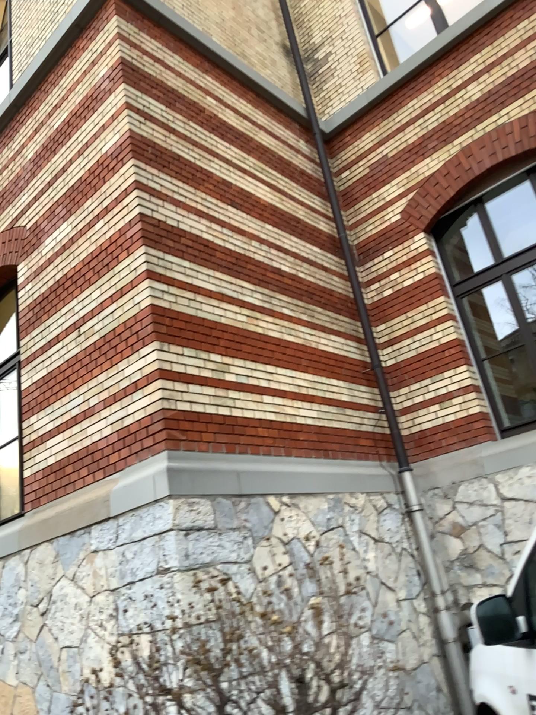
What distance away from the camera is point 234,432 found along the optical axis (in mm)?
4422

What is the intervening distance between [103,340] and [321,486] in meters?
2.03

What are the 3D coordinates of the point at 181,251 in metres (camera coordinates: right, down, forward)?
(-0.66, -0.76, 4.57)

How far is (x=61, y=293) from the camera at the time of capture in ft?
16.2

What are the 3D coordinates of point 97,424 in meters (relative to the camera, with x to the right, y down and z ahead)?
(-1.25, 0.55, 4.38)

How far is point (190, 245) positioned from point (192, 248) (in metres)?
0.03

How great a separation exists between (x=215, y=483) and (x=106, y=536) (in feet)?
2.55

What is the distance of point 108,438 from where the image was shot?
4293mm

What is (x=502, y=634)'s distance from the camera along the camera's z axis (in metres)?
2.61

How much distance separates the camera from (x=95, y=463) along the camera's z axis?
4340 millimetres

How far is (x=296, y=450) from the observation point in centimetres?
476

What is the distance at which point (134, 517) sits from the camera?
12.3 ft

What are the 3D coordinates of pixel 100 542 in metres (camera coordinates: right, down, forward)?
(-1.09, 1.26, 3.87)

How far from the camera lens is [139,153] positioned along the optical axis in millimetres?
4848

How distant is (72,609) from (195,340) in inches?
79.0

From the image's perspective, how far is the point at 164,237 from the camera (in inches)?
178

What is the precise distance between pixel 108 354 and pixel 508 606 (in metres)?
3.09
